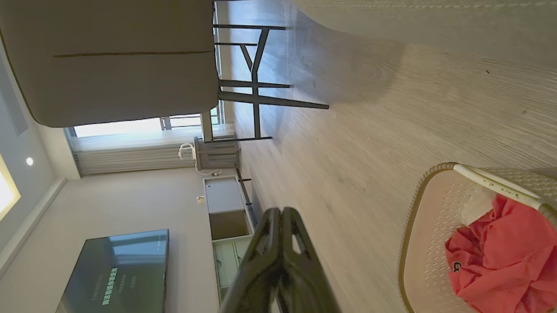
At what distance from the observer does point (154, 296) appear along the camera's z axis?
201.2cm

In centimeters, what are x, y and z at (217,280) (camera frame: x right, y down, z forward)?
(-40.9, 84.1, 193.9)

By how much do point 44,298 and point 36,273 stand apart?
0.294m

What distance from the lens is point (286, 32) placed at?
4.970 feet

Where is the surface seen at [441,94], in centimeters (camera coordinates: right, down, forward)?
(32.5, -12.4, 58.1)

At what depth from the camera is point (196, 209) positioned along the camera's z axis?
2943 millimetres

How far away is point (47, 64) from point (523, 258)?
1.056 m

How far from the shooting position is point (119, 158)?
3362mm

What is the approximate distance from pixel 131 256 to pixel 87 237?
60.4 centimetres

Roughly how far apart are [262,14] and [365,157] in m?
1.409

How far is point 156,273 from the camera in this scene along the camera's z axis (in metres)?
2.184

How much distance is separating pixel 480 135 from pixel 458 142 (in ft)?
0.156

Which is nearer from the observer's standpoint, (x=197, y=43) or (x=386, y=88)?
(x=386, y=88)

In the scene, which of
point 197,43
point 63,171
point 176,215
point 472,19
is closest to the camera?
point 472,19

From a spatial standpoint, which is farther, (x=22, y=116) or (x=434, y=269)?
(x=22, y=116)

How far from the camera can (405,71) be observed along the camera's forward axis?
67.8 centimetres

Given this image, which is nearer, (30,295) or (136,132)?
(30,295)

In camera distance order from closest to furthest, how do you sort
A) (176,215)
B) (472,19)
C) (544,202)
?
1. (472,19)
2. (544,202)
3. (176,215)

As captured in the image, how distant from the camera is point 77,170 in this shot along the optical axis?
3.366 m

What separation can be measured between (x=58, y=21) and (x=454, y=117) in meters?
0.940

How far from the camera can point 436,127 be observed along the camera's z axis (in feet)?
1.978

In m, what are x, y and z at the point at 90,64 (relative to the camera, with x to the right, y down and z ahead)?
(-0.506, -0.249, 0.788)

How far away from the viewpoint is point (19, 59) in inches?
28.15
